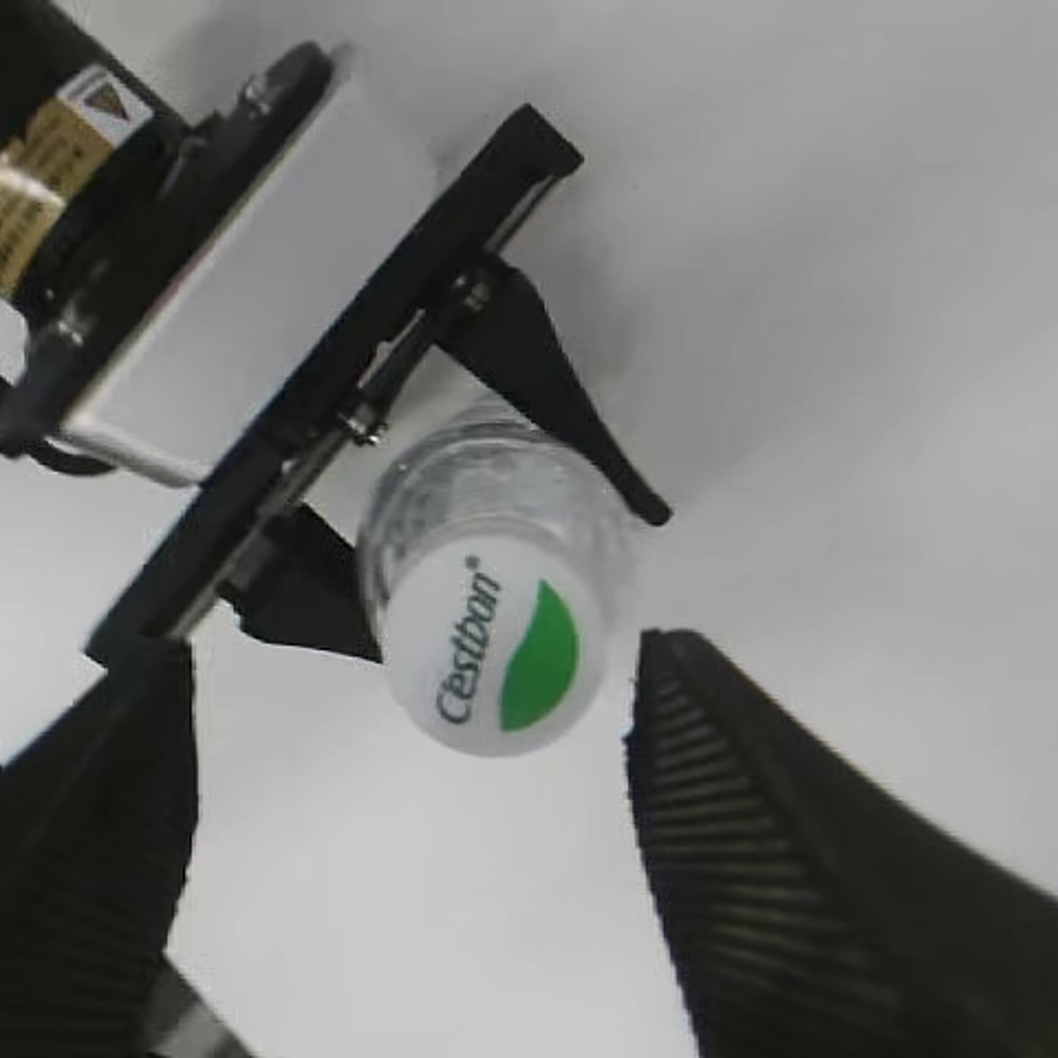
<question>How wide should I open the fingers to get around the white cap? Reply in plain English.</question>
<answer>The white cap has a width of 1.2 in.</answer>
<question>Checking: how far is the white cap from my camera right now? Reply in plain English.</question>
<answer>As far as I can tell, the white cap is 5.8 in from the camera.</answer>
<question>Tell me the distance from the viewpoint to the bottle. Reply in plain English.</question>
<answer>As far as I can tell, the bottle is 5.8 in from the camera.</answer>
